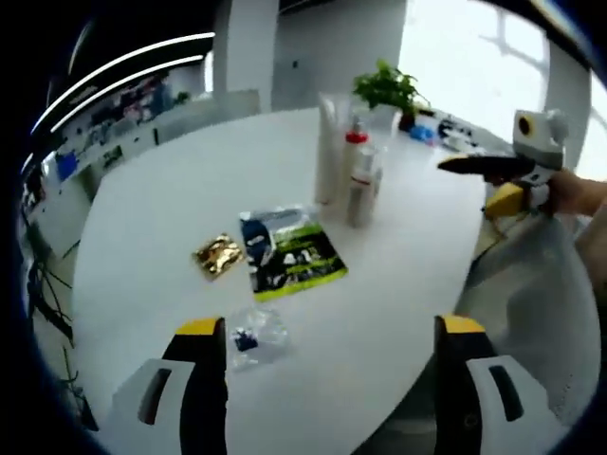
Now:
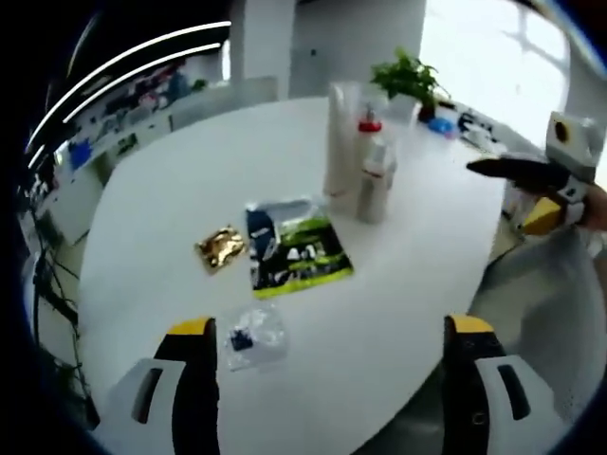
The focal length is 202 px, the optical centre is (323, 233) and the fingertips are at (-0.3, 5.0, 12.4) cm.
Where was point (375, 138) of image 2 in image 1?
[362, 148]
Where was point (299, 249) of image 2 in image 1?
[294, 254]
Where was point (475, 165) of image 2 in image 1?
[446, 164]
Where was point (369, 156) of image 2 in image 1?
[357, 165]
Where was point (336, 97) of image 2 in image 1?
[326, 109]
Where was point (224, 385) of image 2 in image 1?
[231, 385]
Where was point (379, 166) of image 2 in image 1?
[367, 174]
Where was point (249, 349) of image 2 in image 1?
[254, 349]
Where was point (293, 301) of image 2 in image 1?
[292, 303]
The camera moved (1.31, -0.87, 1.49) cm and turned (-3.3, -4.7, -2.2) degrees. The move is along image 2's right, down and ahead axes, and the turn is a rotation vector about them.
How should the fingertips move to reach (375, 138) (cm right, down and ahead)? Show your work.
Same point in image 1: (362, 148)
Lens distortion: small
Without the rotation = (362, 148) rotated by (3.3, 4.7, 2.2) degrees = (384, 134)
Disparity in x = 384 − 375 = 9 px, too small to triangulate
Depth ≈ 23.4 cm
Right of the camera ≈ 6.7 cm
Down from the camera ≈ -12.2 cm
Offset = (right, down, depth) − fingertips = (6.7, -12.2, 23.4) − (-0.3, 5.0, 12.4) = (7.0, -17.2, 11.0) cm
If I closed now, would that point be between the fingertips? no
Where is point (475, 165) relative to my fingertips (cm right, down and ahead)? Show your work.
Same point in image 1: (446, 164)
Lens distortion: too large to triangulate
Depth ≈ 18.0 cm
Right of the camera ≈ 18.2 cm
Down from the camera ≈ -8.1 cm
Offset = (right, down, depth) − fingertips = (18.2, -8.1, 18.0) − (-0.3, 5.0, 12.4) = (18.5, -13.1, 5.6) cm
If I closed now, would that point be between the fingertips? no
